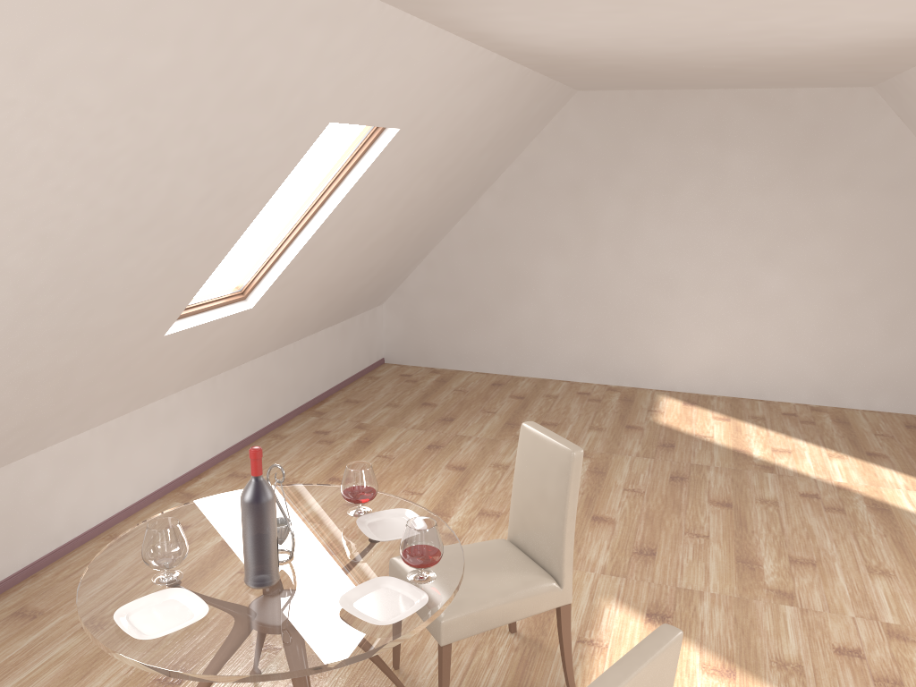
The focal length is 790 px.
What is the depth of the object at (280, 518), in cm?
254.1
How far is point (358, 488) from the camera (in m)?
2.825
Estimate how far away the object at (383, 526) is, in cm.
278.1
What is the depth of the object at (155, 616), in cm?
223.3
